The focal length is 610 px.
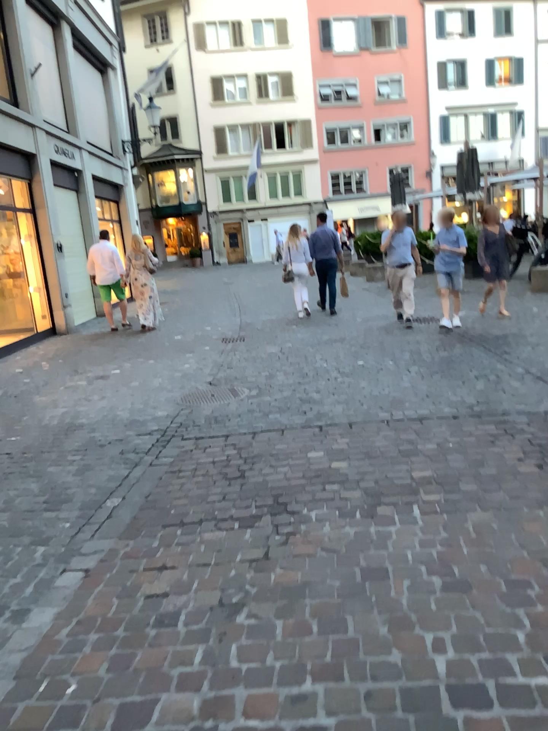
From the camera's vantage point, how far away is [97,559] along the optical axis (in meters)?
2.76

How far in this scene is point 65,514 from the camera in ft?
10.8

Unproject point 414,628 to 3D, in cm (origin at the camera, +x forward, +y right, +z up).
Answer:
(199, 46, -89)

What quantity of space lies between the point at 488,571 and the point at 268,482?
138cm

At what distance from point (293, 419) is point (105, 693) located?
9.01ft

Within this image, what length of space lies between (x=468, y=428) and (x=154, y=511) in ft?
6.65

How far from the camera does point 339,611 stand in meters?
2.12

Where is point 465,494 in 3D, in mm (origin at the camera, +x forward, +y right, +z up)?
(2934, 932, -661)

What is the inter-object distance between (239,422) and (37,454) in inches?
57.5

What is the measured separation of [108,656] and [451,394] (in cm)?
331

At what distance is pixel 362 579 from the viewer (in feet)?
7.55

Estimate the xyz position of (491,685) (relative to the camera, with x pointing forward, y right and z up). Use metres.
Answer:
(1.71, 0.62, -0.93)

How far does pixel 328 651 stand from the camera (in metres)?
1.93

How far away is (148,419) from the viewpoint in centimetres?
491

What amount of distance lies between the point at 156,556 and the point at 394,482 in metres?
1.26

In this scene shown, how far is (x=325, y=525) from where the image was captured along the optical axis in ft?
9.10

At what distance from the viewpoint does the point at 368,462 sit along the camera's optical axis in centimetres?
348

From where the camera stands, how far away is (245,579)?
7.89ft
